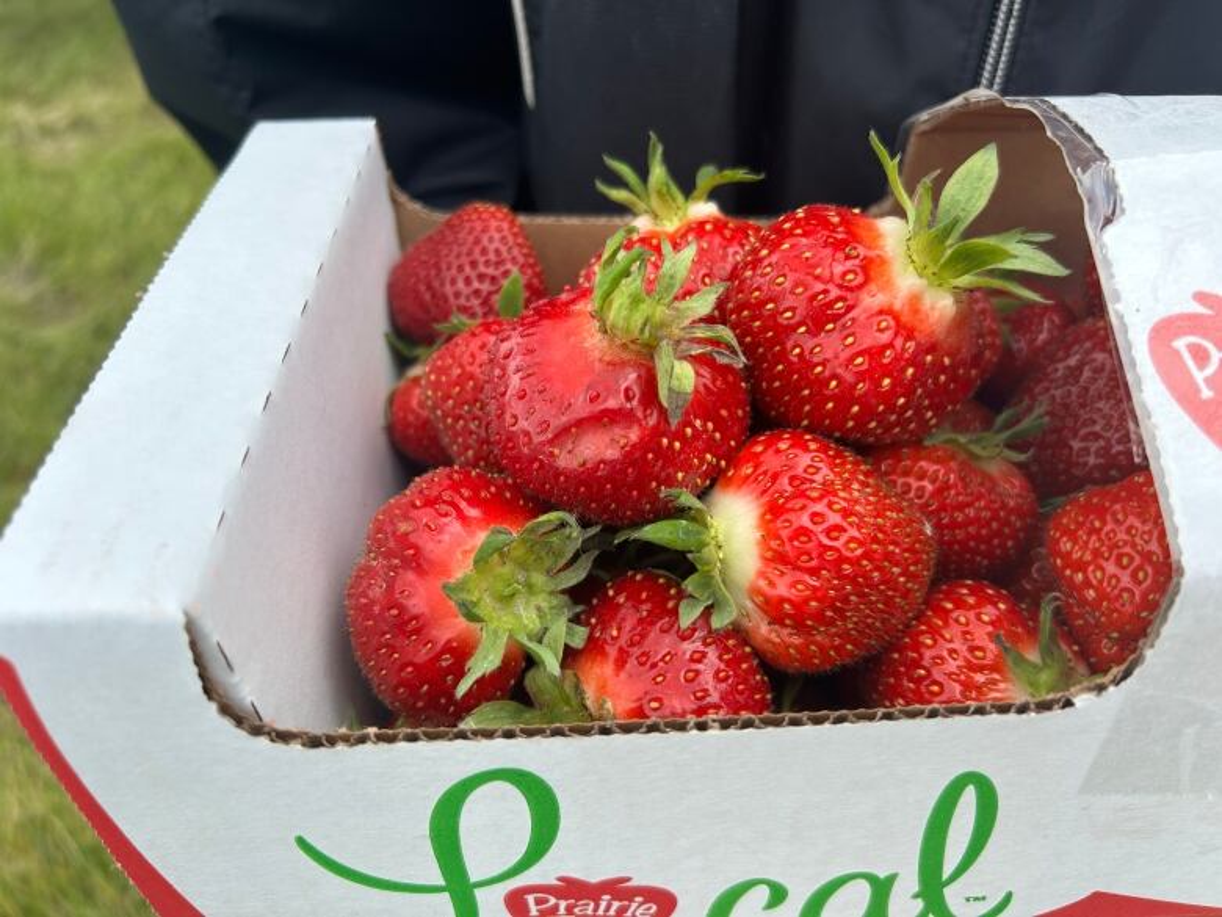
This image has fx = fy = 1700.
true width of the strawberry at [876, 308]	3.9 centimetres
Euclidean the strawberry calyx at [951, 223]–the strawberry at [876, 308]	1.7 centimetres
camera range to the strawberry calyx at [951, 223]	26.4 centimetres
